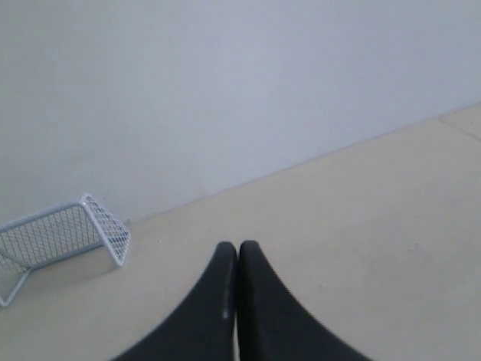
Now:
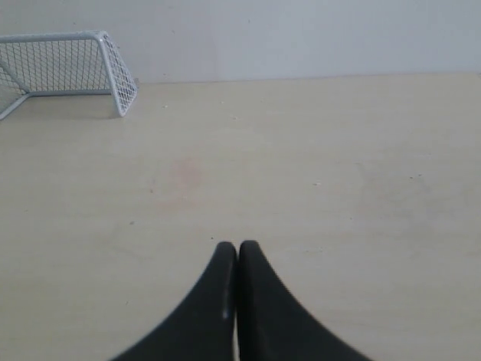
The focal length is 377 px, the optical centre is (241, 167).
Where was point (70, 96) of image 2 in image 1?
[69, 259]
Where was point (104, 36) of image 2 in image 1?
[87, 198]
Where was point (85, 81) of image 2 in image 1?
[80, 240]
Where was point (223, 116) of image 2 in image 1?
[215, 236]
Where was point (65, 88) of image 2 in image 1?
[63, 252]
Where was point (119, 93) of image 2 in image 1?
[113, 244]
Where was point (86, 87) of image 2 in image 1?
[83, 245]
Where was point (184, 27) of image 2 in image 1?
[159, 164]
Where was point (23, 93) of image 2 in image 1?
[24, 270]
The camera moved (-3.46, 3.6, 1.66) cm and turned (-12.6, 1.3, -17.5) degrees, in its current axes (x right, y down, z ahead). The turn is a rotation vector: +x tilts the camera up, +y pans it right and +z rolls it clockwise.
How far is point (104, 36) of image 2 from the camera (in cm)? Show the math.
In image 1: (87, 198)
Lens distortion: small
Corrected for the turn = (87, 198) rotated by (12.6, -1.3, 17.5) degrees = (84, 65)
Parallax in y = 65 - 36 = 29 px
Pixels from centre = 65 - 167 = -102 px
Depth = (focal length · move down - pixels from centre · move ahead) / parallax = (377 · 3.6 - (-102) · 1.66) / 29 = (1357.2 - (-169.32)) / 29 = 1526.52 / 29 = 52.6 cm
